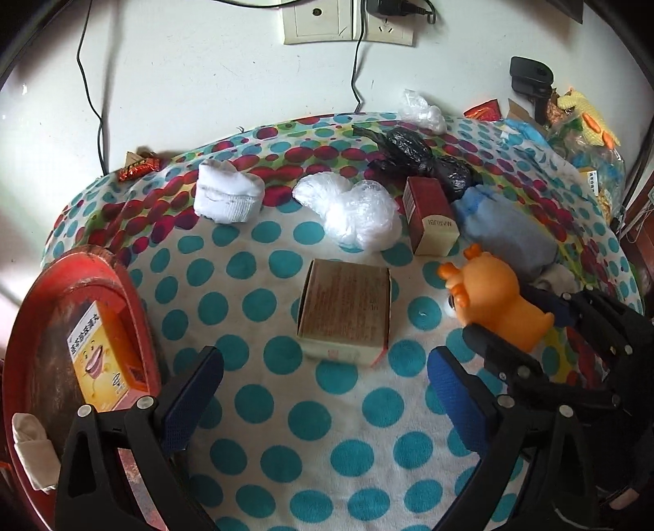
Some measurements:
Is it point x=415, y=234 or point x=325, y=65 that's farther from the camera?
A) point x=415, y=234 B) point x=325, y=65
B
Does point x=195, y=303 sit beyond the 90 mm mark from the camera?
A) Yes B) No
A
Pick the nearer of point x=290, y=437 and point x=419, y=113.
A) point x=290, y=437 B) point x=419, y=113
A
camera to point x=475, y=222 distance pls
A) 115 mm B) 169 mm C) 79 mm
B
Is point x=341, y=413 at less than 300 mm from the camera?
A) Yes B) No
A
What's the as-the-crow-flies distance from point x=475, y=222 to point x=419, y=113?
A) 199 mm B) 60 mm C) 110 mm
A
